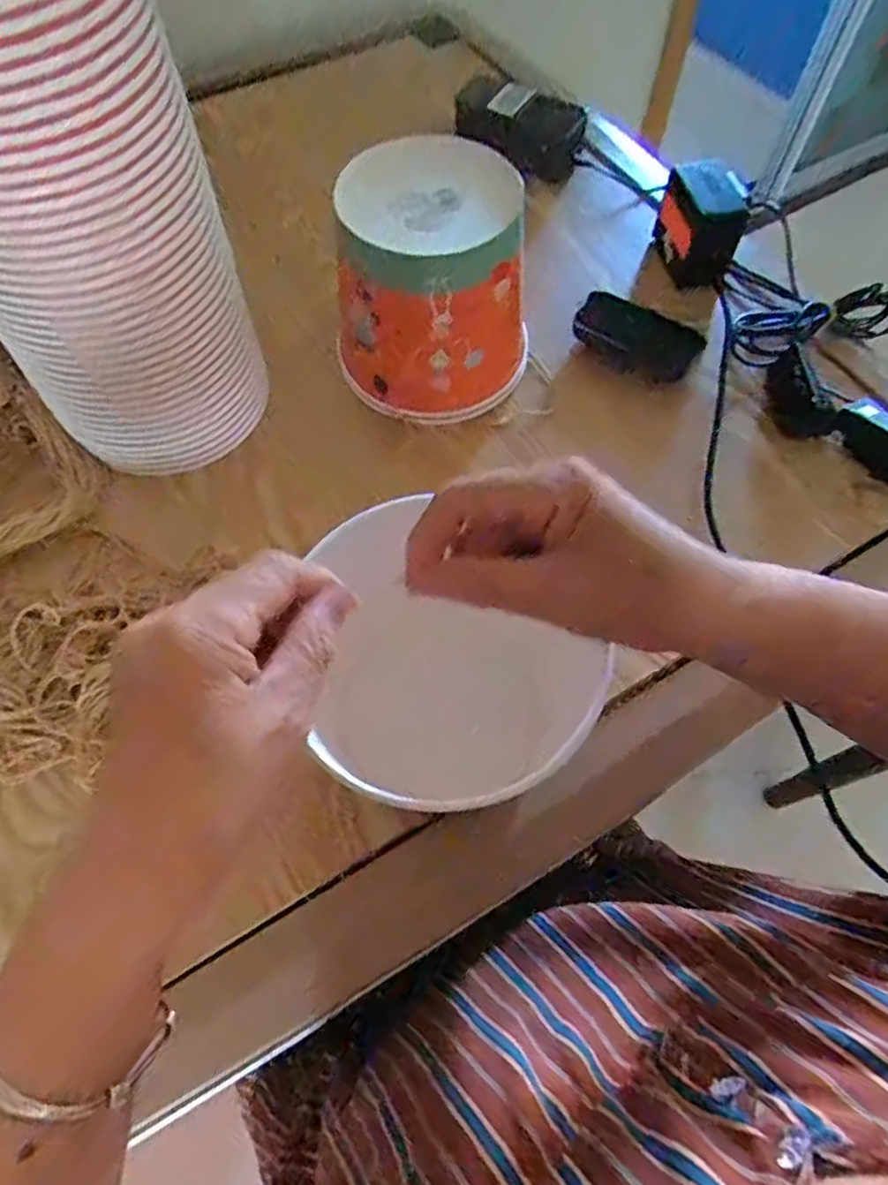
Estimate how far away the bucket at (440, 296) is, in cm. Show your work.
Edges: (427, 133), (434, 425)
Real span ≈ 21.8 cm
Span in pixels = √((434 - 427)² + (425 - 133)²) = 292 px
Focal length ≈ 670 px
Depth = focal length · real span / span in pixels = 670 · 21.8 / 292 = 50.0 cm
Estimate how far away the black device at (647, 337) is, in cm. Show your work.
Edges: (575, 313), (691, 366)
Real span ≈ 10.9 cm
Span in pixels = √((691 - 575)² + (366 - 313)²) = 128 px
Depth = focal length · real span / span in pixels = 670 · 10.9 / 128 = 57.1 cm
